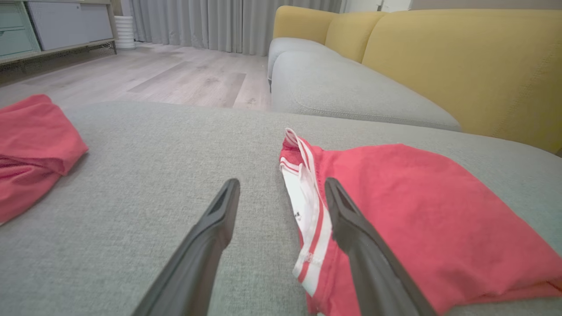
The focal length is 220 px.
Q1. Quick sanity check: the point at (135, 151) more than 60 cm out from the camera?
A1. No

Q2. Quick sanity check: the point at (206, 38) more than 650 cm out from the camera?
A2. No

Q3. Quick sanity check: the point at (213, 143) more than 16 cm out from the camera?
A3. Yes

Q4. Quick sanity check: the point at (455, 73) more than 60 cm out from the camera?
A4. Yes

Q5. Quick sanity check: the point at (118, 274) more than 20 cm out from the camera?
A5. No

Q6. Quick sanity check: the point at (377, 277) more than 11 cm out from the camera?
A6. No

